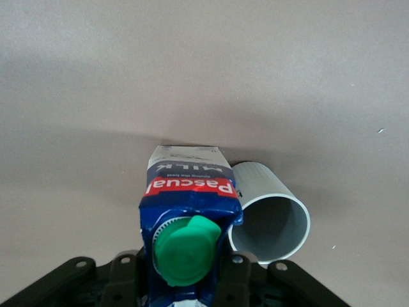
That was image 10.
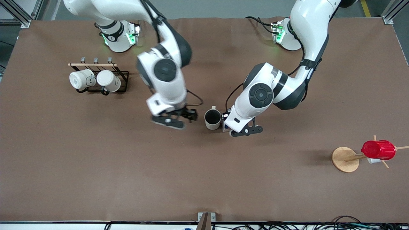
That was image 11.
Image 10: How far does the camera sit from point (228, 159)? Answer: 31.1 cm.
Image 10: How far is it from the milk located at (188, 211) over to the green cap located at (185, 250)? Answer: 1.8 cm.
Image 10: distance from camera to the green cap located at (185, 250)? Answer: 11.4 cm.
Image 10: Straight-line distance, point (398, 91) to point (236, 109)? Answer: 20.2 cm.
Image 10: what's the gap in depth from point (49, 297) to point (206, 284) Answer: 3.0 cm.
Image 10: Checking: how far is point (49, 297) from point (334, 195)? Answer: 34.2 cm.
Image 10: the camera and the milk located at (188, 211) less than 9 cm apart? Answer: Nope.
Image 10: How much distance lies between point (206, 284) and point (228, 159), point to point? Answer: 20.0 cm.
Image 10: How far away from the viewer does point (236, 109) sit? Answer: 29.2 cm.
